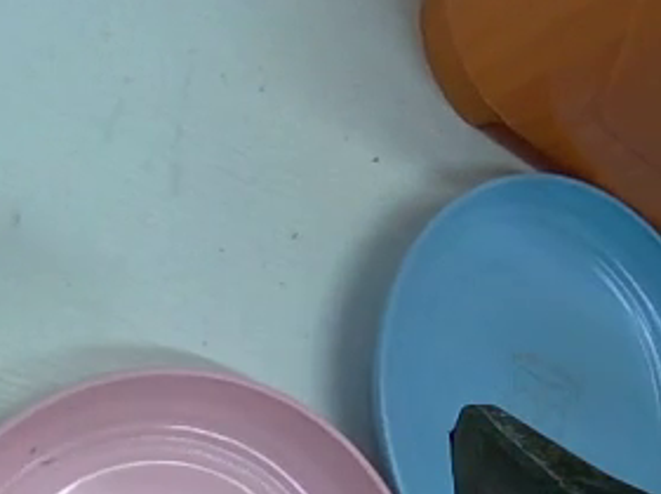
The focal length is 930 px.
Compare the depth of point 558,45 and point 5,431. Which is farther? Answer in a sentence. I'd go with point 558,45.
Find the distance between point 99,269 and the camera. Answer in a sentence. Its depth is about 32.9 cm.
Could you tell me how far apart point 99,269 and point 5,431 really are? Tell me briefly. Estimated: 7.4 cm.
